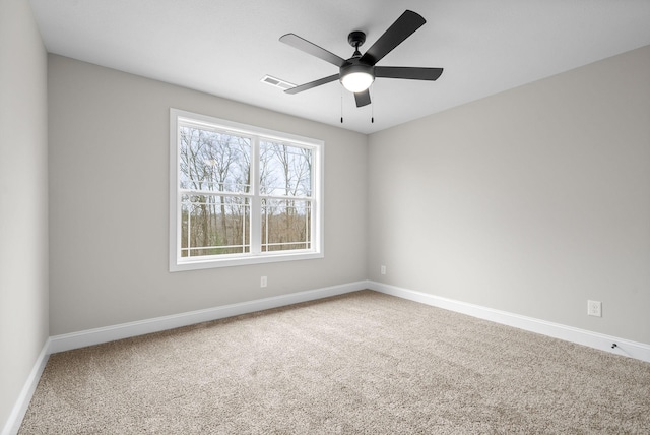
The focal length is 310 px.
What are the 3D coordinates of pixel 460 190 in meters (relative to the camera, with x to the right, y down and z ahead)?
(1.65, -0.33, 3.74)

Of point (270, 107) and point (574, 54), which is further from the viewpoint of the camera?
point (270, 107)

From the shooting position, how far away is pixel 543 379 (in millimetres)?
2154

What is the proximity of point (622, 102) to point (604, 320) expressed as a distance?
1.86m

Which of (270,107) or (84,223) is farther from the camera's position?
(270,107)

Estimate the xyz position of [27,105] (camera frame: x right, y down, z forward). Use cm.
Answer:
(-189, -71, 195)

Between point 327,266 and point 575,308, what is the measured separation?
2.80 meters

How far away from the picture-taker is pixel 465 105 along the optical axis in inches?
144

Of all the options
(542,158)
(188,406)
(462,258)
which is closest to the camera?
(188,406)

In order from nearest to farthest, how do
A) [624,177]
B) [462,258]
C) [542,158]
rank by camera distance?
[624,177]
[542,158]
[462,258]

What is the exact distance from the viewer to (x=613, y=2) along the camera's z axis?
6.42ft

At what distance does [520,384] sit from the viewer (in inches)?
81.9

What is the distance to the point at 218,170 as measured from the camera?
11.7 feet

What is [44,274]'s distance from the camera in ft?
7.84

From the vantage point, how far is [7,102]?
157cm

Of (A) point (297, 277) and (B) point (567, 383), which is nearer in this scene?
(B) point (567, 383)

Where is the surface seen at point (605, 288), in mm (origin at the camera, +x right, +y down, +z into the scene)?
(2435, 612, 2666)

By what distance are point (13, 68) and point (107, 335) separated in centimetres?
217

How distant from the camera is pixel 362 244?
4.90m

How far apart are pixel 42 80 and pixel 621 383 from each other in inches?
186

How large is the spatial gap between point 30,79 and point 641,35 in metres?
4.33

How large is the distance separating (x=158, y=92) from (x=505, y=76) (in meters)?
3.40

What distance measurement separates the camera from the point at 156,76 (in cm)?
297
